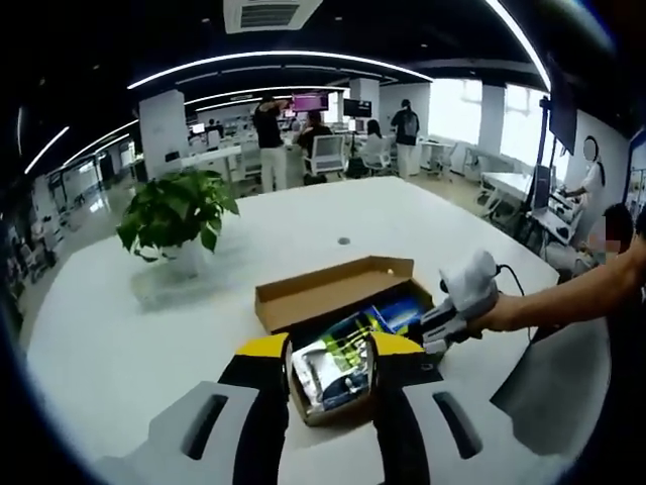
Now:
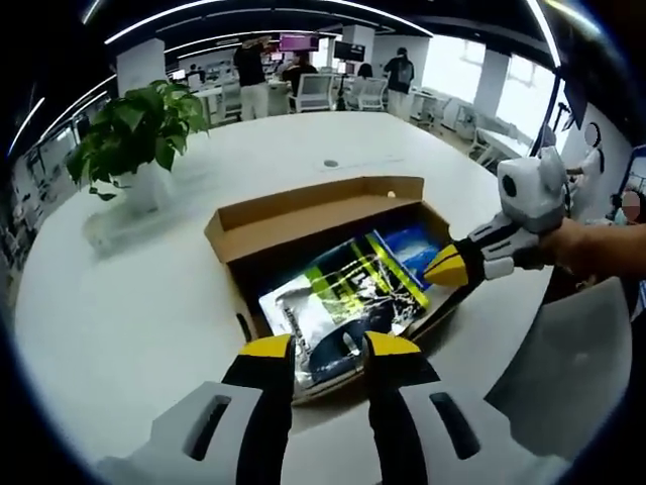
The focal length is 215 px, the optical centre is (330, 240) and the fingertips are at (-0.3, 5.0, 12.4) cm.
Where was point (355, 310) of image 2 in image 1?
[355, 364]
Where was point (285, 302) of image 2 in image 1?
[308, 357]
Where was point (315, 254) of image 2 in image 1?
[329, 324]
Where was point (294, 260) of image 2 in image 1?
[315, 329]
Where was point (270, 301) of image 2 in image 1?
[297, 356]
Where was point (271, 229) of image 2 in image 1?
[298, 305]
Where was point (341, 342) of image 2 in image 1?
[344, 384]
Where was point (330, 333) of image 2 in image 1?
[338, 378]
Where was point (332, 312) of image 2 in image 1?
[340, 365]
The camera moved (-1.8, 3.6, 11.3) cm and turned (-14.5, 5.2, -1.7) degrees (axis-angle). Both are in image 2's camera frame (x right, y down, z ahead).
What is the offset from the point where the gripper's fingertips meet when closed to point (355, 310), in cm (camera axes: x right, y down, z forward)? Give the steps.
In image 1: (355, 364)
Lens distortion: too large to triangulate
Depth by eye ≈ 21.8 cm
Right of the camera ≈ 2.6 cm
Down from the camera ≈ 7.4 cm
Offset = (right, down, depth) − fingertips = (2.6, 7.4, 21.8) − (-0.3, 5.0, 12.4) = (2.9, 2.4, 9.4) cm
Between the fingers? no
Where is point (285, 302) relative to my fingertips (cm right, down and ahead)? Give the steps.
In image 1: (308, 357)
Lens distortion: too large to triangulate
Depth by eye ≈ 23.5 cm
Right of the camera ≈ -5.2 cm
Down from the camera ≈ 7.1 cm
Offset = (right, down, depth) − fingertips = (-5.2, 7.1, 23.5) − (-0.3, 5.0, 12.4) = (-4.9, 2.1, 11.1) cm
Between the fingers? no
